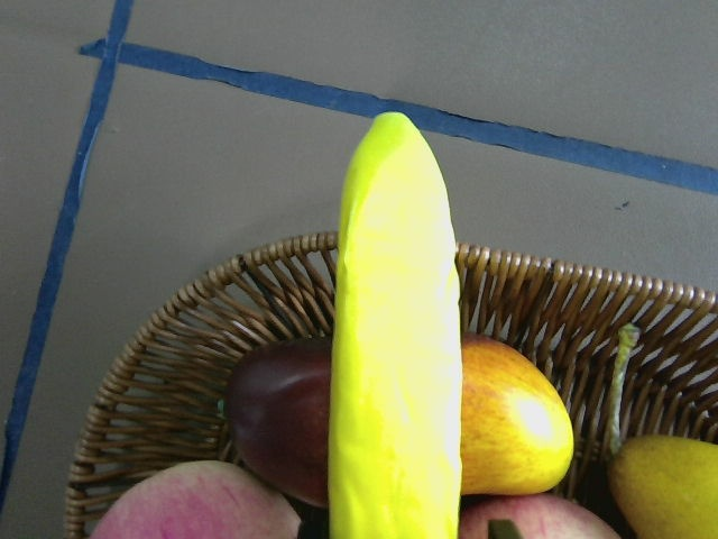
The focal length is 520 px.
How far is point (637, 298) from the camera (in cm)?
17.0
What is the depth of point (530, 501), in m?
0.171
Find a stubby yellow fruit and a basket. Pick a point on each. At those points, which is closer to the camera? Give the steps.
Stubby yellow fruit: pixel (517, 432), depth ~ 16.2 cm
Basket: pixel (153, 420), depth ~ 21.4 cm
Compare the depths: 16.2 < 21.4
Answer: stubby yellow fruit
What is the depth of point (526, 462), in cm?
16.3
